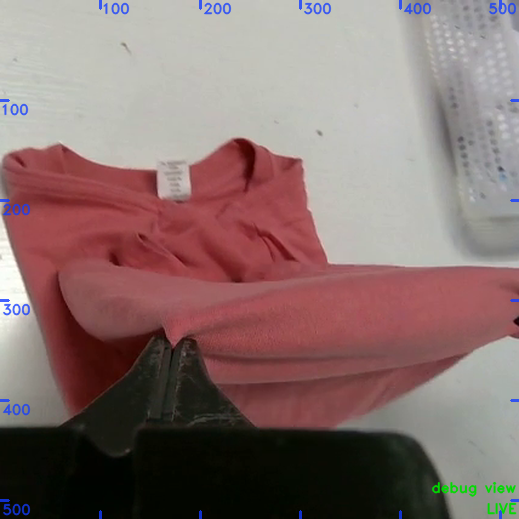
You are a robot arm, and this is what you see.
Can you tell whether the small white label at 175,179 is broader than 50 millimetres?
No.

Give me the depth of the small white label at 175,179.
366 millimetres.

